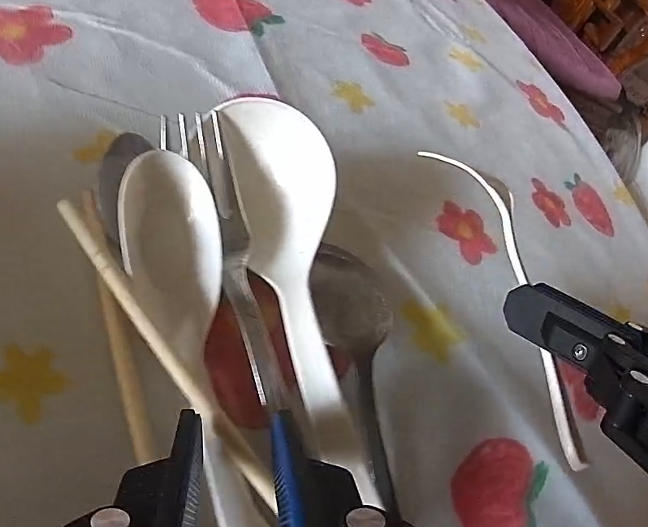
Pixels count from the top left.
What distance separates point [341, 504] from the camera? [millimetres] Approximately 85 mm
Which of the two, point [505, 279] or point [304, 368], is further from the camera? Point [505, 279]
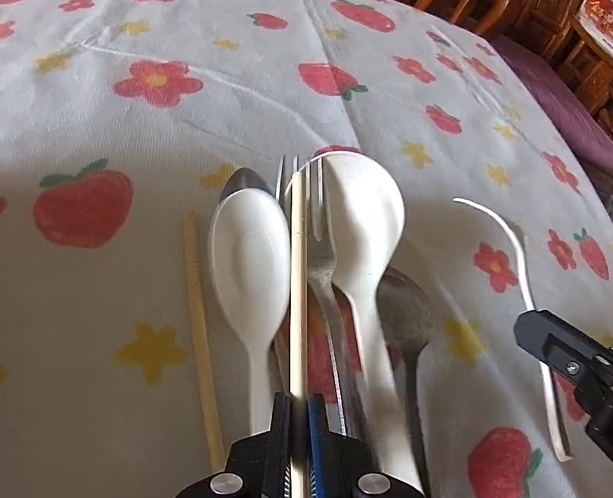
What distance separates point [540, 336] from the camera? [millimetres] Approximately 157 mm
Which of the two, point [80, 93] or point [141, 54], is further from the camera? Point [141, 54]
